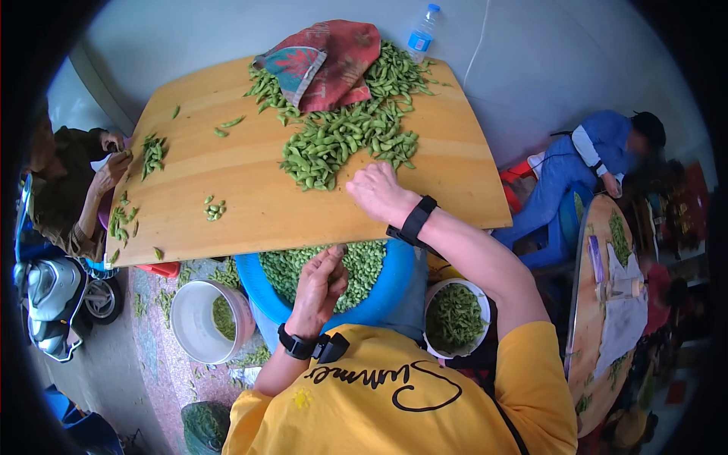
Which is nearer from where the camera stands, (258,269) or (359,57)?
(359,57)

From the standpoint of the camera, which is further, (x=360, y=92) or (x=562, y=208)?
(x=562, y=208)

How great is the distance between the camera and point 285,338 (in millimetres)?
303

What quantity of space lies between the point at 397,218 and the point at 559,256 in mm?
1048

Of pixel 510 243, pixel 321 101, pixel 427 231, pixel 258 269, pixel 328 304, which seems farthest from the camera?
pixel 510 243

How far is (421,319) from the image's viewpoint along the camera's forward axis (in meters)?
0.575

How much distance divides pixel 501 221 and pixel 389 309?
33.0 cm

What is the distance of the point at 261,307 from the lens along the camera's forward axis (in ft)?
1.509

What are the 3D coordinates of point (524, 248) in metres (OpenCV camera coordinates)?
(1.126, 0.024, 1.421)

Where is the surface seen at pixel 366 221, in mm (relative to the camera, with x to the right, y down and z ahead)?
(-4, -42, 410)

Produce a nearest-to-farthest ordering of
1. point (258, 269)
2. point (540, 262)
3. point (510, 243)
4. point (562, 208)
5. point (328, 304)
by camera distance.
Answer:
point (328, 304)
point (258, 269)
point (562, 208)
point (540, 262)
point (510, 243)

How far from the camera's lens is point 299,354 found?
0.299 meters

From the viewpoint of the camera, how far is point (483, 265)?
25.6 centimetres

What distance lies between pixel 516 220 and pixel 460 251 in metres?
1.085

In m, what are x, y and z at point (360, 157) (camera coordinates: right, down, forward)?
(-0.016, -0.169, 0.426)

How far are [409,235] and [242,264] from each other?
0.387 metres

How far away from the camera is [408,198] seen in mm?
304

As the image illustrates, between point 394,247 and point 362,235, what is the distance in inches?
9.49

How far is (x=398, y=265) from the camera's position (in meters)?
0.578

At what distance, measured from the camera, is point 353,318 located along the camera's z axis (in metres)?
0.535

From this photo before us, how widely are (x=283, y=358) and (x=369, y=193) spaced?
0.272 m

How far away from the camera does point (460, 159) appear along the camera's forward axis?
47.3 centimetres

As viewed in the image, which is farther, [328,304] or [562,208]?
[562,208]
